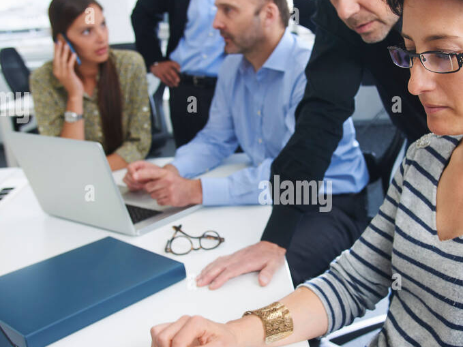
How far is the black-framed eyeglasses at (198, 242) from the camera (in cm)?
137.8
